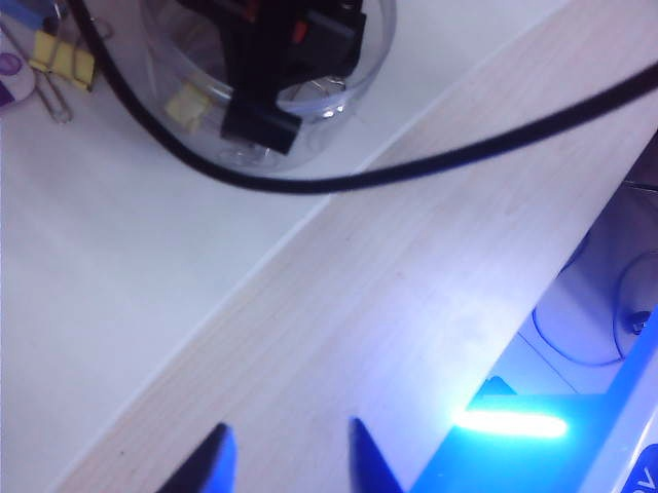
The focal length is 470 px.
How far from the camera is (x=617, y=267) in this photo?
4.276 ft

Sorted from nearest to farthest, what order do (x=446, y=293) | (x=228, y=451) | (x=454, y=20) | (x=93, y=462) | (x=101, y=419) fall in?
(x=228, y=451), (x=101, y=419), (x=93, y=462), (x=454, y=20), (x=446, y=293)

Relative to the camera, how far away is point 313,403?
27.3 cm

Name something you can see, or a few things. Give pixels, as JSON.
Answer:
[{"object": "round transparent plastic box", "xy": [340, 99]}]

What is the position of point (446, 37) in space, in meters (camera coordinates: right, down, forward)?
(0.064, -0.124, 0.276)

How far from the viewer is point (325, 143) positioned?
0.791ft

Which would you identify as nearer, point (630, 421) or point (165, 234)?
point (165, 234)

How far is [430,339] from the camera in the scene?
0.992 ft

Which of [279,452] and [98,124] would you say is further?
[279,452]

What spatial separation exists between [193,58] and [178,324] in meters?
0.13

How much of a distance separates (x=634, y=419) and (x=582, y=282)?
40.79 inches

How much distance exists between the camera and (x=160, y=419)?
249mm

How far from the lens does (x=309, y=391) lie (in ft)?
0.90

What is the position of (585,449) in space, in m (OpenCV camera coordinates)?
(0.175, 0.143, 0.331)

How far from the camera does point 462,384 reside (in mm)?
303

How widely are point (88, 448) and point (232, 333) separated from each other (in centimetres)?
9.4

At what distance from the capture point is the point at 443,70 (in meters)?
0.27

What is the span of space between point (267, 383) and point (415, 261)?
122mm
